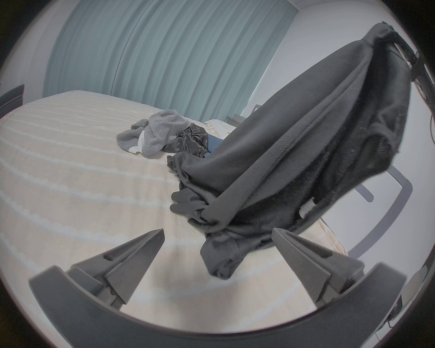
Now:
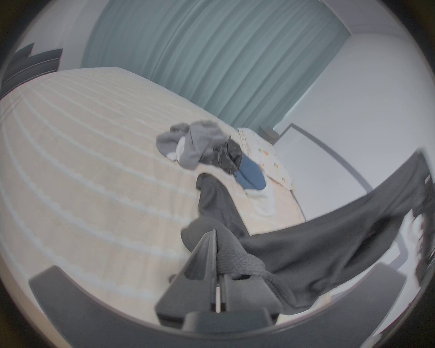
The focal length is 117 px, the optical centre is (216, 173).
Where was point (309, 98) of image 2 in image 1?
[267, 77]
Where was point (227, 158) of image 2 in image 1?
[193, 142]
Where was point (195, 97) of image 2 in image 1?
[157, 103]
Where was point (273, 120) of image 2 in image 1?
[239, 107]
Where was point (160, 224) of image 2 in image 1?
[124, 211]
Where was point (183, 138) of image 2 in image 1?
[143, 131]
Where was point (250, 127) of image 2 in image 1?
[217, 118]
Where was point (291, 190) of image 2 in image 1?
hidden
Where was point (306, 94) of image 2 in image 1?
[264, 75]
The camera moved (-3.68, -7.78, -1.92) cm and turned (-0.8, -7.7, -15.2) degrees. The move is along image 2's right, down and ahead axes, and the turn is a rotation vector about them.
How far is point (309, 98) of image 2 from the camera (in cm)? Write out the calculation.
Match in image 1: (267, 77)
Lens distortion: too large to triangulate
Depth by eye ≈ 100.9 cm
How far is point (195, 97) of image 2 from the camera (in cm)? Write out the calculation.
Match in image 1: (157, 103)
Lens distortion: too large to triangulate
Depth by eye ≈ 126.7 cm
